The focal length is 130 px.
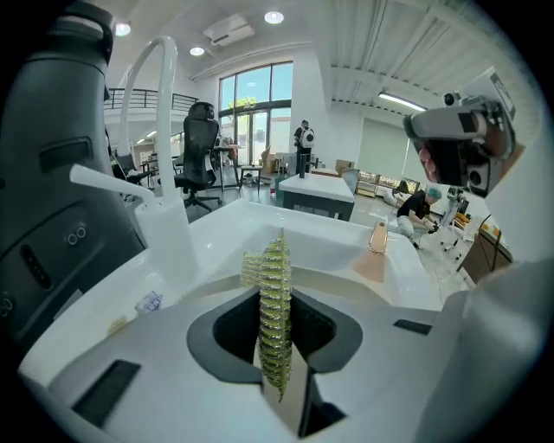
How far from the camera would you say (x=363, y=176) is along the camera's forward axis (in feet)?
11.552

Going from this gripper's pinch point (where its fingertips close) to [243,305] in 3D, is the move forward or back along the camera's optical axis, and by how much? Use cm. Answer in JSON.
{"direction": "back", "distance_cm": 3.4}

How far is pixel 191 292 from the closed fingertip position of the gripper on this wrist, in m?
0.115

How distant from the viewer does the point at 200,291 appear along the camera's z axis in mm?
136

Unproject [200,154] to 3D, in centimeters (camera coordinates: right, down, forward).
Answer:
(-69.2, -64.0, 106.3)

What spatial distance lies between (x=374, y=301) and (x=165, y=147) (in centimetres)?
29.6

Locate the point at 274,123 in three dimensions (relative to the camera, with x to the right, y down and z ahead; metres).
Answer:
(0.047, -3.369, 3.835)

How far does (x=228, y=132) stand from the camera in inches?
175.67

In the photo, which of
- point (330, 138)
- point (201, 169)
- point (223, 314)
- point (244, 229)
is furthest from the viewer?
point (330, 138)

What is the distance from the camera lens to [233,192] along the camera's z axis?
86.95 inches

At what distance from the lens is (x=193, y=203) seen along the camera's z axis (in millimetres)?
1380

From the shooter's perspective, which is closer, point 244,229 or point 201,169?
point 244,229

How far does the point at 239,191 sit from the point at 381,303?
94.05 inches

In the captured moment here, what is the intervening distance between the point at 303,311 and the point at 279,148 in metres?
4.871

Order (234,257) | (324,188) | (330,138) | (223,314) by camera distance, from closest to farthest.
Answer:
(223,314) < (234,257) < (324,188) < (330,138)

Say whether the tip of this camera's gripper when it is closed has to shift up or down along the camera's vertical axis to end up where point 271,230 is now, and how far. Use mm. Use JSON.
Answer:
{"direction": "up", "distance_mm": 33}

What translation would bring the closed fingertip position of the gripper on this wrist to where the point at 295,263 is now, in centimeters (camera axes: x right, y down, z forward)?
(3.8, 3.3, 14.9)

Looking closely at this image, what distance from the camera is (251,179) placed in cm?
270.8

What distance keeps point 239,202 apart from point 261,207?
7.0 cm

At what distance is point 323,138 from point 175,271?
4496mm

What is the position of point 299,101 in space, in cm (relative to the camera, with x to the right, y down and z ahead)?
(80.7, -367.4, 310.6)

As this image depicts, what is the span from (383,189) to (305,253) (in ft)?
14.983

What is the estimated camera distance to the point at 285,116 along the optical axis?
3.622 meters

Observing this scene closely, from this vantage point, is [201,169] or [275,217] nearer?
[275,217]

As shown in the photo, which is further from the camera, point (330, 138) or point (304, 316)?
point (330, 138)

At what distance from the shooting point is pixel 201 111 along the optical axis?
2.800 ft

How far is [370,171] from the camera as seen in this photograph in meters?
3.434
